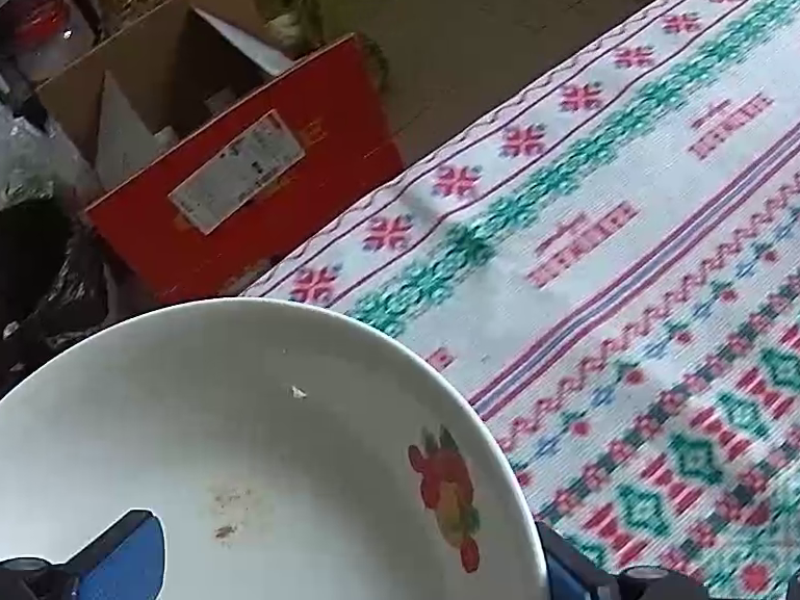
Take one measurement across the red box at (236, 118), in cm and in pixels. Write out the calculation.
True size ≈ 29.6 cm
Opposite edges: (93, 221), (349, 38)
Size in pixels = sqrt((349 - 93)^2 + (221 - 38)^2) = 315 px
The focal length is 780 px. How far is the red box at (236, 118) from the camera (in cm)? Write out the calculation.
Depth = focal length * true size / size in pixels = 780 * 29.6 / 315 = 73.3 cm
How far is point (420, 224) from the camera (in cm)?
23.8
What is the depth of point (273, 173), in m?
0.75
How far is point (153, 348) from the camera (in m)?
0.18
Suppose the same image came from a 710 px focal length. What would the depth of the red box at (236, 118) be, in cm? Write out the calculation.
Depth = focal length * true size / size in pixels = 710 * 29.6 / 315 = 66.7 cm
